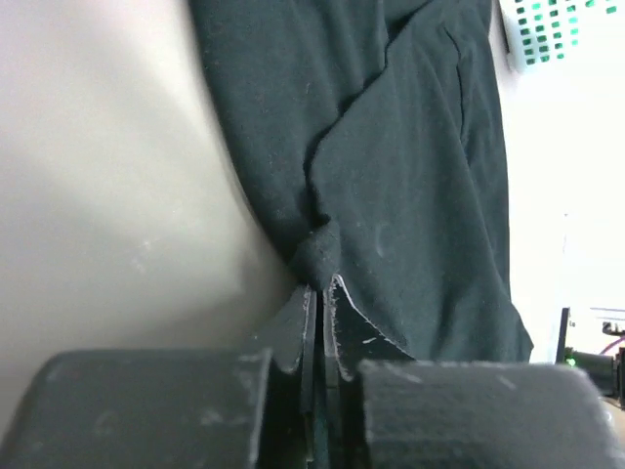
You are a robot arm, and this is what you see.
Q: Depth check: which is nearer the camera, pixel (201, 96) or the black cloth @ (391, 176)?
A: That would be pixel (201, 96).
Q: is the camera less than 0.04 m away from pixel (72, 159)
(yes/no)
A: No
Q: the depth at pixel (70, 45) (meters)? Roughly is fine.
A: That's 0.09 m.
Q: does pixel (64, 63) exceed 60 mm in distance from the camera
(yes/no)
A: Yes
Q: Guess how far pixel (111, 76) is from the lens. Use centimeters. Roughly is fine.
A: Maybe 9 cm.
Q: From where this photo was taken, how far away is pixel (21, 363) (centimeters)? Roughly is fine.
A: About 8 cm.
